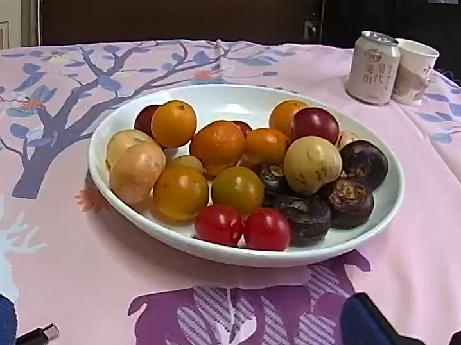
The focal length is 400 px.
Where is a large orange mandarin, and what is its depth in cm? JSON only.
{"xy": [216, 143], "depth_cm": 29.9}
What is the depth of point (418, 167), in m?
0.359
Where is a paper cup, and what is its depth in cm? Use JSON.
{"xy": [416, 56], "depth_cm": 44.6}
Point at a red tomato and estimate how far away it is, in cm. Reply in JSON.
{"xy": [216, 224], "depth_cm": 23.8}
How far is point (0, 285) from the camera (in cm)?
23.2
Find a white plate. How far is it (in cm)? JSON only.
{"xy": [245, 102], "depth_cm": 41.3}
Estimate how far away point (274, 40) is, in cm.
116.4
